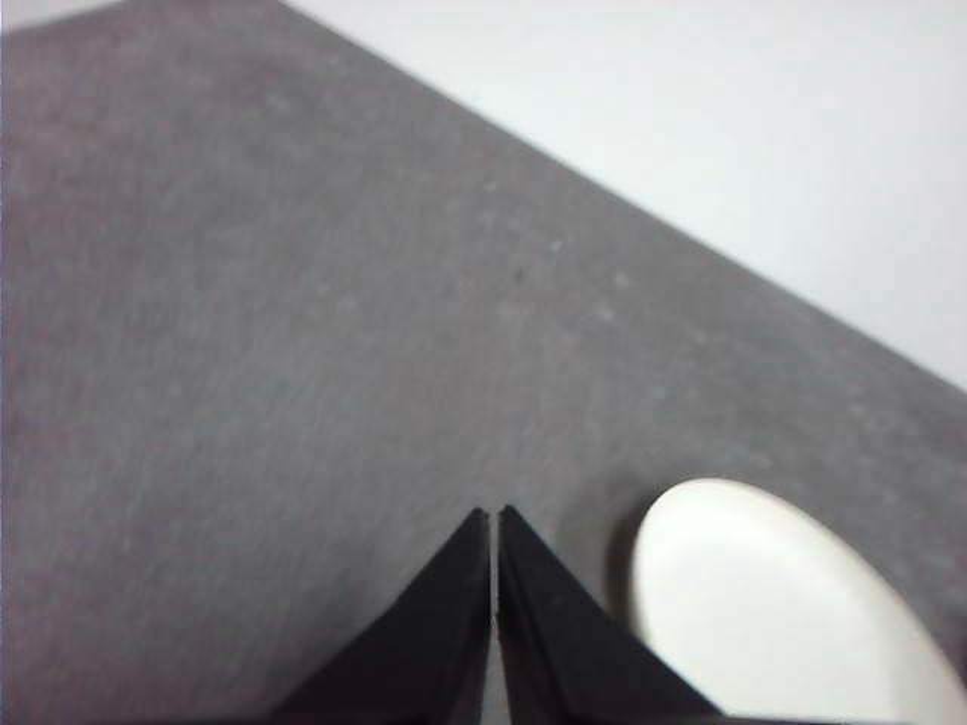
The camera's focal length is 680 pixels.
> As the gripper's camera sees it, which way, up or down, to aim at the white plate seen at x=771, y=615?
down
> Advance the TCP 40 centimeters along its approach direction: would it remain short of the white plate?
no
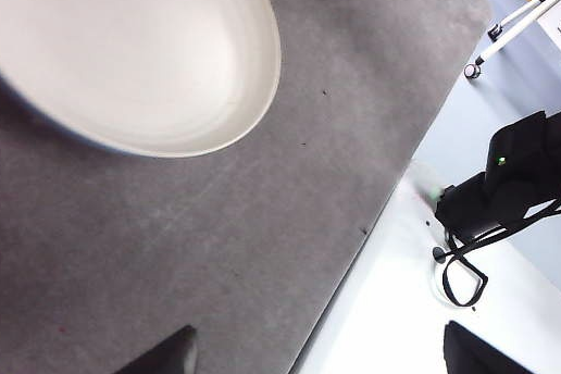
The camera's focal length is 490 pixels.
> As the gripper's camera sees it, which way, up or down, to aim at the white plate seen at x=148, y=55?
up
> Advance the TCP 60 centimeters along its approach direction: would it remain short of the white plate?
no
